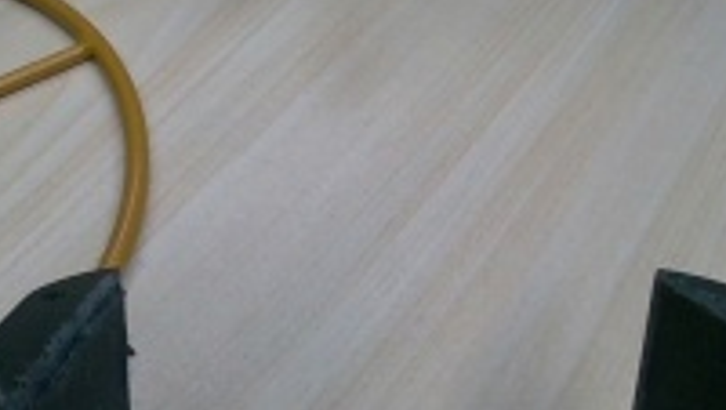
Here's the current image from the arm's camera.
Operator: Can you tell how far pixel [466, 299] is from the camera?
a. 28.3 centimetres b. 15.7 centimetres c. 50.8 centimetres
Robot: b
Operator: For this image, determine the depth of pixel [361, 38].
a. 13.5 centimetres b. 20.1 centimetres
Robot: b
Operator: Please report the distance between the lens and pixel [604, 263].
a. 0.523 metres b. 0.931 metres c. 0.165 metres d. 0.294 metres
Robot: c
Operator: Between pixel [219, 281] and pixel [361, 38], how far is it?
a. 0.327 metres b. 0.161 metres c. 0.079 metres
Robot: c
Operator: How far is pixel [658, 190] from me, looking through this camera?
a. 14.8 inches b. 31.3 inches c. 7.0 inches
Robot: c
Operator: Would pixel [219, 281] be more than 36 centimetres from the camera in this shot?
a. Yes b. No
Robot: b
